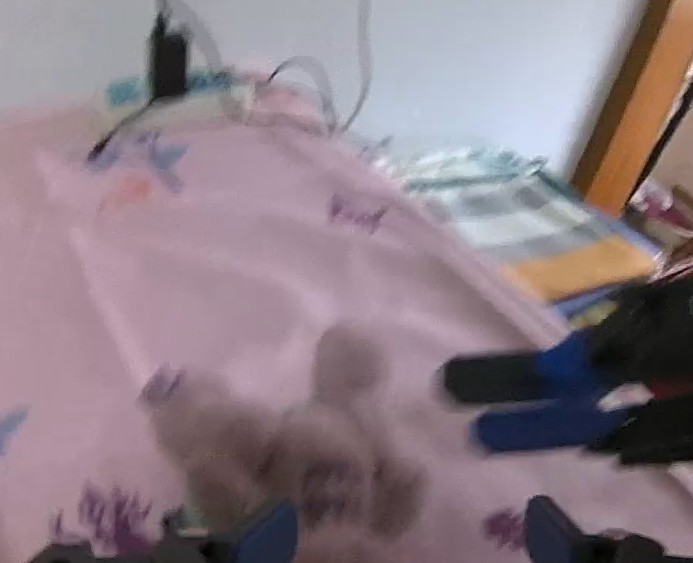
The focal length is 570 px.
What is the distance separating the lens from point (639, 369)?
13.1cm

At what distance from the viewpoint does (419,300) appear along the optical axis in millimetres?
386

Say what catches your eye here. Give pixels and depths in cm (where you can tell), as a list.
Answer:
- pink bedspread (236, 289): 36.5 cm
- plush toy (336, 465)

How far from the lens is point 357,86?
813mm

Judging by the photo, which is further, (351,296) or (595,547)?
(351,296)

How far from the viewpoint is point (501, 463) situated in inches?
11.26

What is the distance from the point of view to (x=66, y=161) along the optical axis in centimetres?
47.2

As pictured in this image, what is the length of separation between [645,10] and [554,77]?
33.6 centimetres

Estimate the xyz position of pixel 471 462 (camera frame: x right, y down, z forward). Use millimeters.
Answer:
(65, 94, 283)

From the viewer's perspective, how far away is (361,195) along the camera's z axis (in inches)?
19.30

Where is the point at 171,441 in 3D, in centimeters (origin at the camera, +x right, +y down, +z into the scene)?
(-8.7, 7.5, 26.1)

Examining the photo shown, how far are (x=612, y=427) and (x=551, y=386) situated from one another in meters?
0.052

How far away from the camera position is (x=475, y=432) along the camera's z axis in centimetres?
19.0

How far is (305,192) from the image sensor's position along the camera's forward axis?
1.581ft

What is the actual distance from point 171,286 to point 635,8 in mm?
1199

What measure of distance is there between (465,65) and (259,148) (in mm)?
528

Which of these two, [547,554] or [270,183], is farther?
[270,183]

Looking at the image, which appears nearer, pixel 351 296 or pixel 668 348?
pixel 668 348
